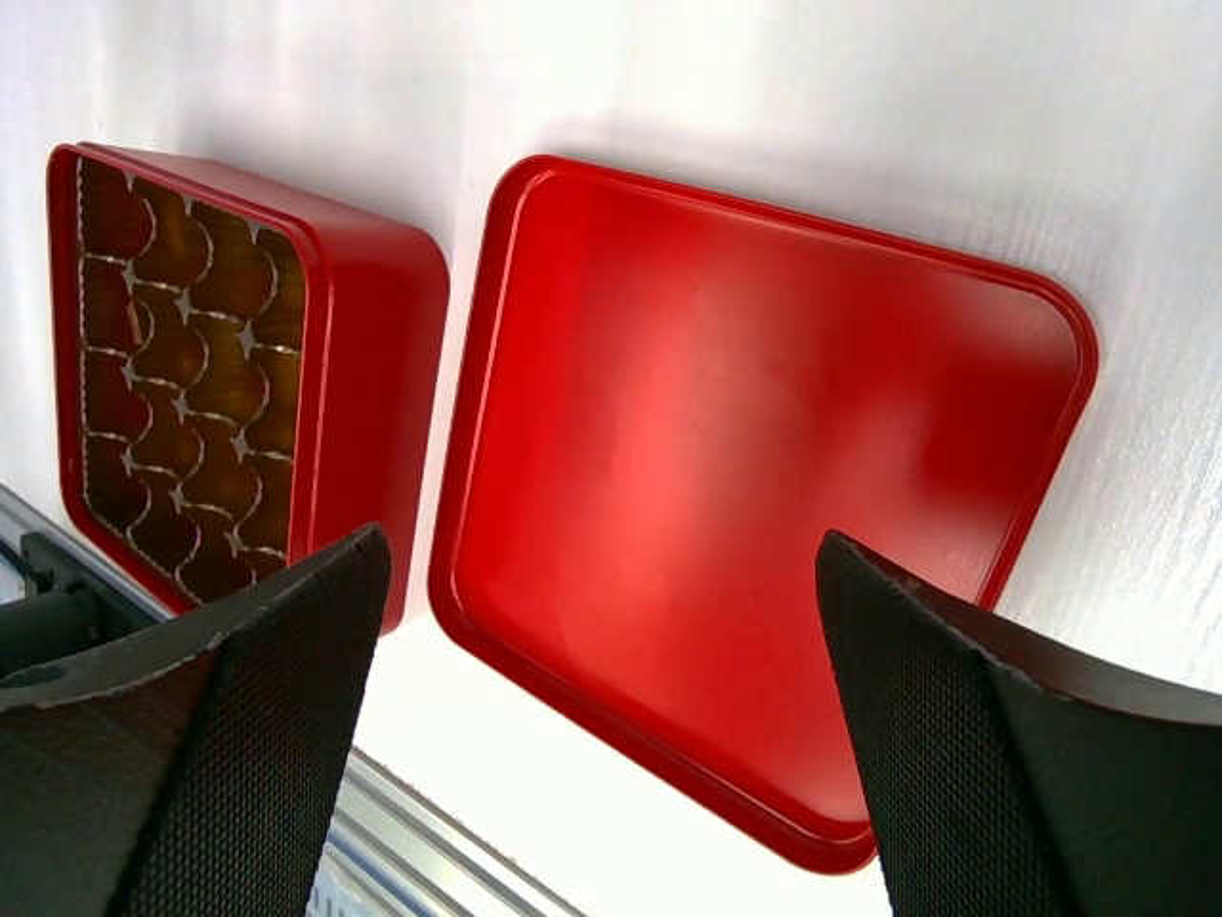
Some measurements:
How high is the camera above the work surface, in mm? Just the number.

208

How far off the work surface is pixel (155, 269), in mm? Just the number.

41

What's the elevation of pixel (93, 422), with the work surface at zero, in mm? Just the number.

48

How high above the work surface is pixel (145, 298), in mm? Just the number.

42

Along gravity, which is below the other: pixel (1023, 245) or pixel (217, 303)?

pixel (1023, 245)

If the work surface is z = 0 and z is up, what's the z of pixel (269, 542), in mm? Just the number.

44

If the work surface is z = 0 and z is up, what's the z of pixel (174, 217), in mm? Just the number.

42

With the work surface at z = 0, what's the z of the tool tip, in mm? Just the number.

90

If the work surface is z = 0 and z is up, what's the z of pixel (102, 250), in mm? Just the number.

45

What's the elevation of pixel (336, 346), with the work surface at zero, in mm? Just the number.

49

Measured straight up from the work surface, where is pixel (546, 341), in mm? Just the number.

0

